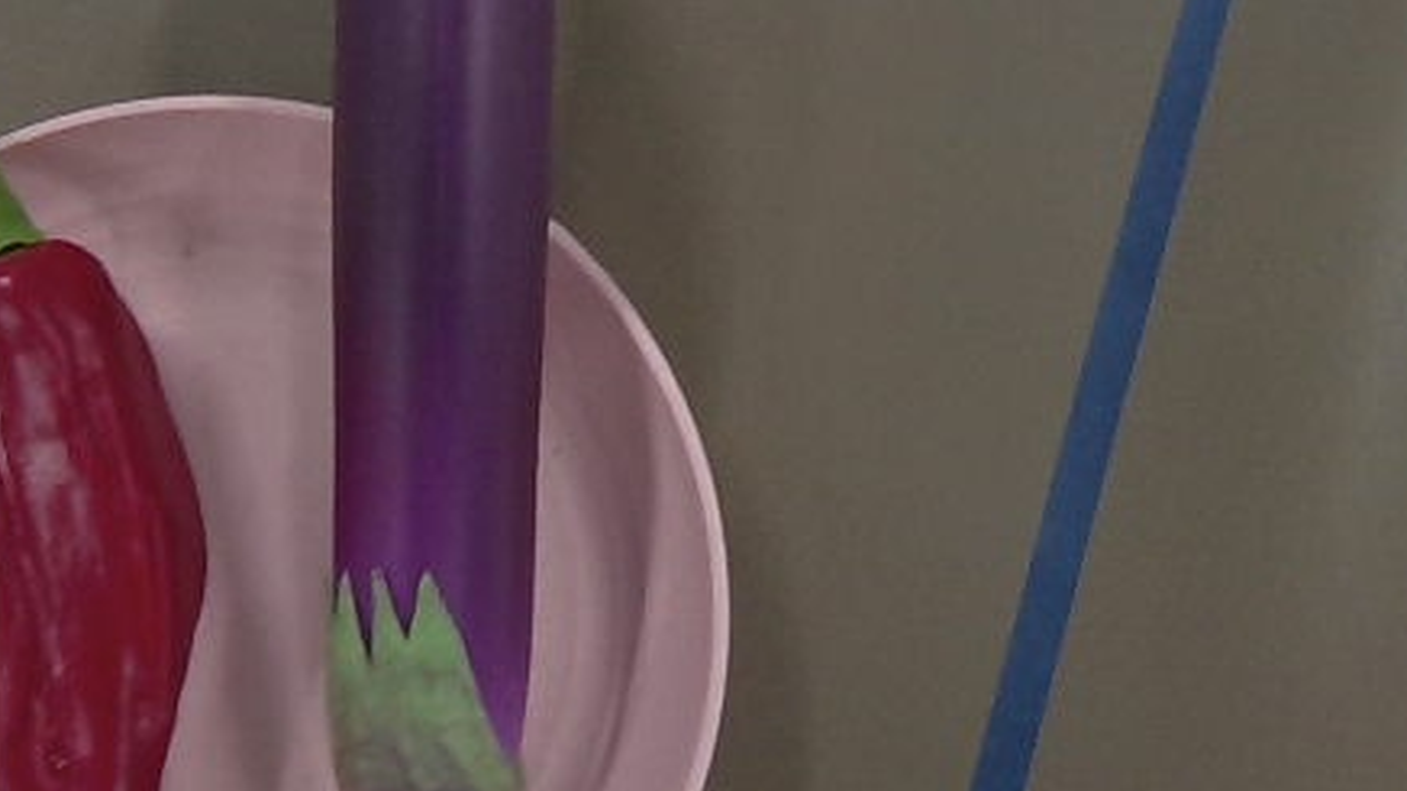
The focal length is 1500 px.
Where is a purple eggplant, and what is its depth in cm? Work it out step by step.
Pixel: (443, 17)
Edges: (335, 342), (538, 347)
Apparent size = √((538 − 335)² + (347 − 342)²) = 203 px
Actual size ≈ 3.6 cm
Depth = focal length × actual size / apparent size = 1500 × 3.6 / 203 = 26.6 cm
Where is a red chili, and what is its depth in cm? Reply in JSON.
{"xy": [66, 431], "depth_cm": 26.9}
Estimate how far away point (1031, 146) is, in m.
0.336
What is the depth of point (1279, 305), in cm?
32.7
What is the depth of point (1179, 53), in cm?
34.3
